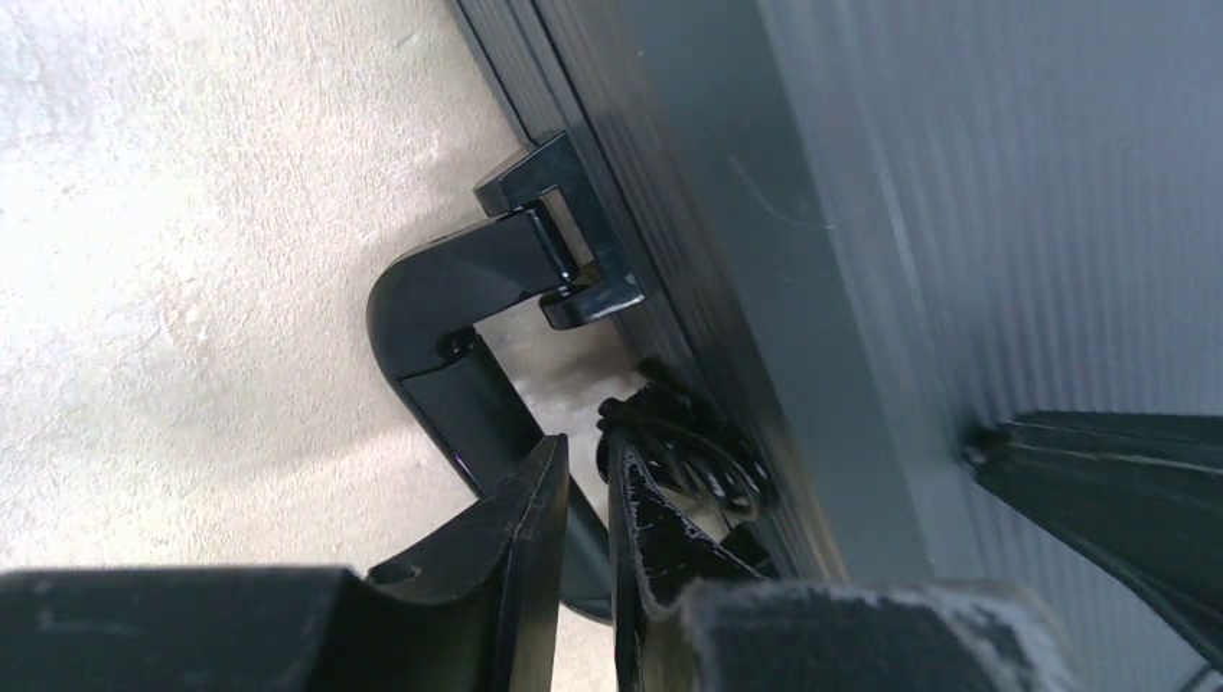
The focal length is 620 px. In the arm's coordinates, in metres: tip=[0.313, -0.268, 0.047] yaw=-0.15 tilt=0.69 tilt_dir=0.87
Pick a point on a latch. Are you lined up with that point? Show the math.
Latch: pixel (502, 263)
Spot straight below the gripper: (543, 401)
Gap right in the picture ≈ -0.019 m
Gap up in the picture ≈ 0.046 m
Picture right, in the arm's axes = (cos(yaw), sin(yaw)) = (cos(-0.15), sin(-0.15)) = (0.989, -0.149)
Picture up, in the arm's axes = (-sin(yaw), cos(yaw)) = (0.149, 0.989)
Move = gap right · picture right + gap up · picture up = -0.019 · (0.989, -0.149) + 0.046 · (0.149, 0.989) = (-0.012, 0.048) m
Goal = tip + move = (0.313, -0.268) + (-0.012, 0.048) = (0.301, -0.220) m
Distance to move = √((-0.012)² + 0.048²) = 0.049 m
Lined up (within 0.02 m)? 0.049 ≥ 0.02, so no
